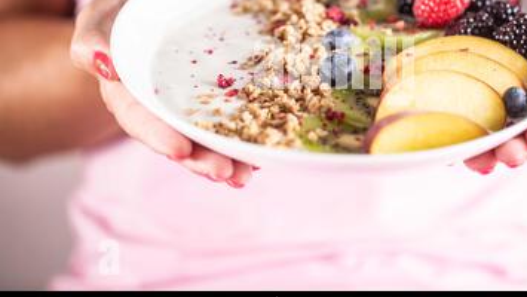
- Does the gap between the lens and the raspberry at x=440, y=0 exceed 1300 mm?
Options: Yes | No
- No
- distance camera the blackberry at x=521, y=36
Options: 267 mm | 975 mm | 511 mm
- 511 mm
- Measure how far the blackberry at x=521, y=36 and the point at x=526, y=36 are from each other.
- 2 mm
- Find the distance between the kiwi slice at x=394, y=36 and the camera.
Options: 530 mm | 299 mm
- 530 mm
